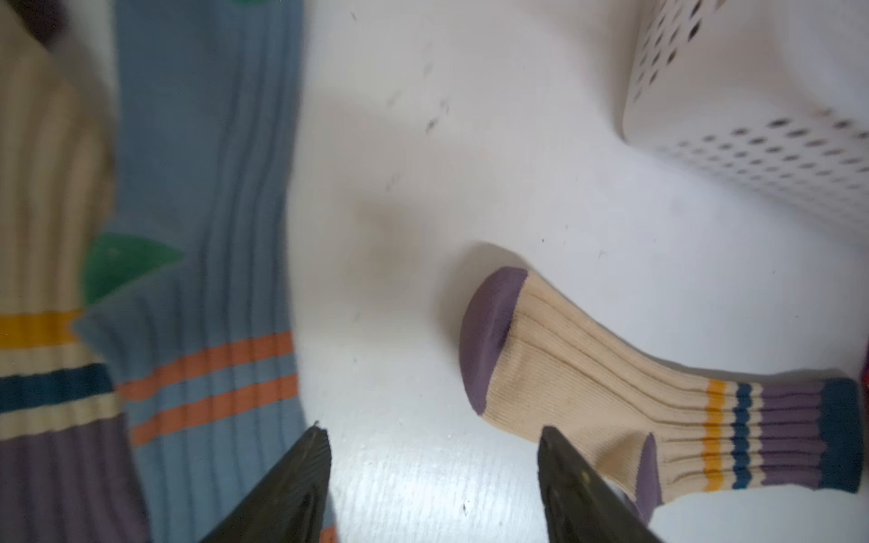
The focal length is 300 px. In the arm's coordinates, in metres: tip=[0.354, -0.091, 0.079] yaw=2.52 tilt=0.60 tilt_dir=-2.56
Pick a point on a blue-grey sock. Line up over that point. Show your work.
Blue-grey sock: pixel (207, 188)
Spot straight below the gripper: (402, 383)
Offset right in the picture ≈ -0.092 m
Offset up in the picture ≈ 0.089 m
Picture right, in the arm's axes = (cos(yaw), sin(yaw)) = (cos(2.52), sin(2.52)) = (-0.813, 0.582)
Picture up, in the arm's axes = (-sin(yaw), cos(yaw)) = (-0.582, -0.813)
Move = offset right × picture right + offset up × picture up = -0.092 × (-0.813, 0.582) + 0.089 × (-0.582, -0.813) = (0.023, -0.126) m
Goal = tip + move = (0.354, -0.091) + (0.023, -0.126) = (0.377, -0.217) m
Length of the move = √(0.023² + (-0.126)²) = 0.128 m
Lined up already (within 0.02 m)? 0.128 ≥ 0.02, so no
